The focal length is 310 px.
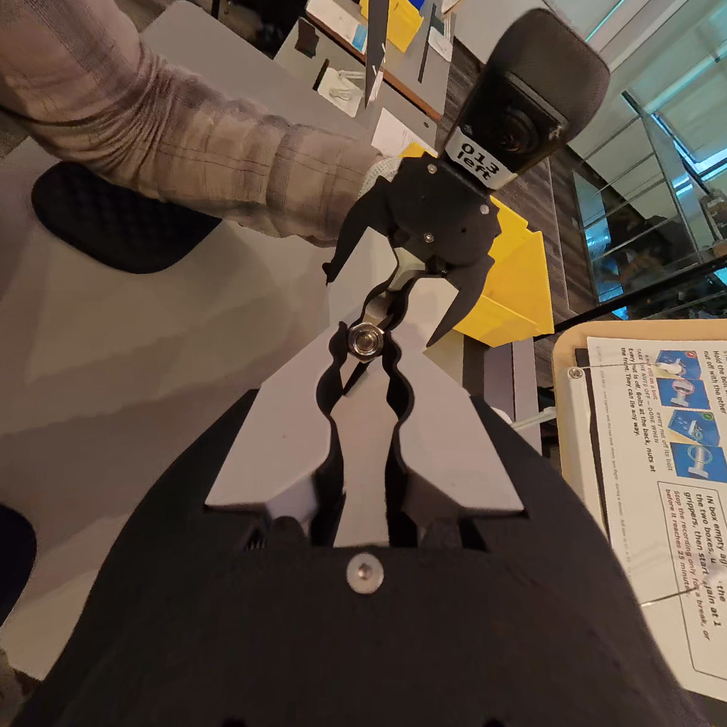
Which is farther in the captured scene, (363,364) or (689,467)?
(689,467)

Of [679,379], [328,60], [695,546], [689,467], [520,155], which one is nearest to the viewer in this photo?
[520,155]

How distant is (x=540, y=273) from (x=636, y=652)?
56.3 cm

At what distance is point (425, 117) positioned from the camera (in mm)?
1566

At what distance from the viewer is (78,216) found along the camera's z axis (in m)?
0.284

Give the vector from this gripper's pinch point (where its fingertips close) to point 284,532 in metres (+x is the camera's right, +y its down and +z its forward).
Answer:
(-0.015, 0.047, -0.094)

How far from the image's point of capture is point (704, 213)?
129.39 inches

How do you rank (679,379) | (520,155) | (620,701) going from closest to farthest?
(620,701) < (520,155) < (679,379)

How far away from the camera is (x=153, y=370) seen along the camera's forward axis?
0.290 metres

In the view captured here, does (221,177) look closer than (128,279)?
Yes

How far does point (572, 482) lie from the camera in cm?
27.8

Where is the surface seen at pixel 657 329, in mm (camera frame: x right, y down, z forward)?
(311, -36, 323)

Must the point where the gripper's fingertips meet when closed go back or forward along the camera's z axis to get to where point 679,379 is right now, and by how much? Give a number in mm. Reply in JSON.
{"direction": "forward", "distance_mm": 144}

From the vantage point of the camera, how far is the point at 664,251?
3442 mm

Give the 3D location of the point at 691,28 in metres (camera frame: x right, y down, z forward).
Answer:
(3.336, -3.406, 3.105)

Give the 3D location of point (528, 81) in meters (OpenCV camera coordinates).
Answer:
(0.059, -0.100, 0.108)

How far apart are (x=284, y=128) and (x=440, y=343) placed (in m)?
0.345

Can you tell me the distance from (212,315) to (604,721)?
365mm

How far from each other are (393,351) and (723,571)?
32.4 cm

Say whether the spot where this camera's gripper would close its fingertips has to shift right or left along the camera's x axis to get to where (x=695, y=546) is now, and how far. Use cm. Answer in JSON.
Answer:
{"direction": "right", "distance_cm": 26.2}

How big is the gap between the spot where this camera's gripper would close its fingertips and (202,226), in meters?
0.301

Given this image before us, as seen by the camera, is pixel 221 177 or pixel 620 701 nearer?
pixel 620 701

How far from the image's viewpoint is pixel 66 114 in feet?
0.735

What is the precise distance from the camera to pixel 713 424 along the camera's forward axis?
0.893ft

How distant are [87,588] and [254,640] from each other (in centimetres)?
29.7

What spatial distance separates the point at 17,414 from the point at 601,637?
36.1 cm

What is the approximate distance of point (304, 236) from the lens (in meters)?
0.282
